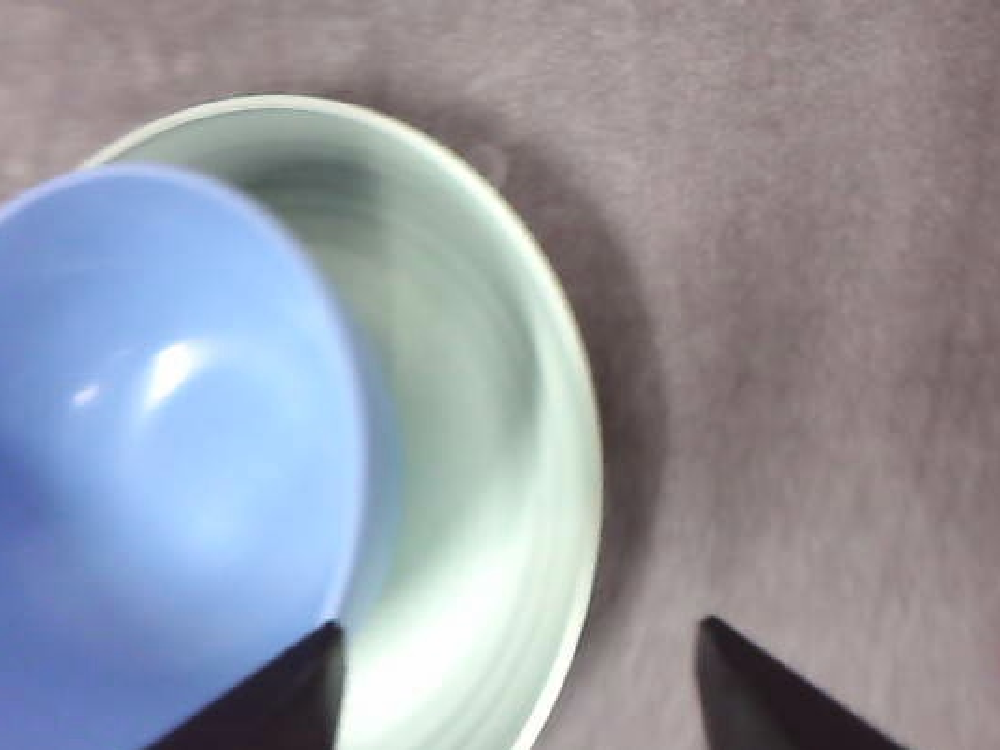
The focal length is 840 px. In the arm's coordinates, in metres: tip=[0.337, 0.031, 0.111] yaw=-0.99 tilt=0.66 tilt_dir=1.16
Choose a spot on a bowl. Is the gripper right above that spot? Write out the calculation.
Bowl: at (112, 469)
Spot straight below the gripper: (650, 629)
Error right in the picture ≈ -0.152 m
Error up in the picture ≈ 0.041 m
Picture right, in the arm's axes = (cos(yaw), sin(yaw)) = (cos(-0.99), sin(-0.99)) = (0.549, -0.836)
Picture up, in the arm's axes = (-sin(yaw), cos(yaw)) = (0.836, 0.549)
Move = error right × picture right + error up × picture up = -0.152 × (0.549, -0.836) + 0.041 × (0.836, 0.549) = (-0.049, 0.150) m
New position = tip + move = (0.337, 0.031) + (-0.049, 0.150) = (0.288, 0.181) m
Length of the move = √((-0.049)² + 0.150²) = 0.158 m
Lined up (within 0.02 m)? 0.158 ≥ 0.02, so no
